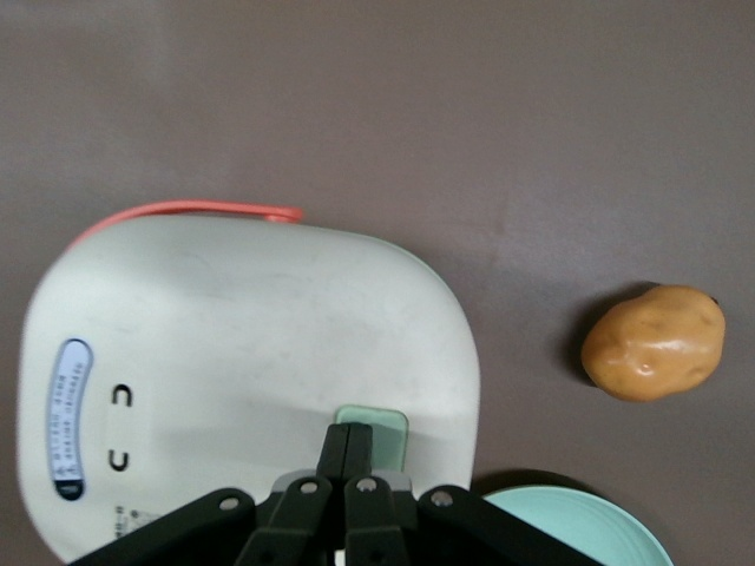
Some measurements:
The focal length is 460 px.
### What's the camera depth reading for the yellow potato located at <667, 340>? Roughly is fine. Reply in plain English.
By my estimate, the yellow potato located at <667, 340> is 28 centimetres from the camera.

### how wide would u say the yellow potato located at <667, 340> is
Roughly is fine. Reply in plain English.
The span of the yellow potato located at <667, 340> from edge to edge is 6 centimetres.

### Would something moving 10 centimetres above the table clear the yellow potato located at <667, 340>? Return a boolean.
True

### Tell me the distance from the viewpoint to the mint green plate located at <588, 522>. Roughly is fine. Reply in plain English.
The estimated depth of the mint green plate located at <588, 522> from the camera is 33 centimetres.

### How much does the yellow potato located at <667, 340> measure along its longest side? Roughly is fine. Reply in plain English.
Judging from the image, the yellow potato located at <667, 340> is about 9 centimetres long.

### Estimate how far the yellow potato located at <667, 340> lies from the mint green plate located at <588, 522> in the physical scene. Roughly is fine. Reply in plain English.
The Euclidean distance from the mint green plate located at <588, 522> to the yellow potato located at <667, 340> measures 15 centimetres.

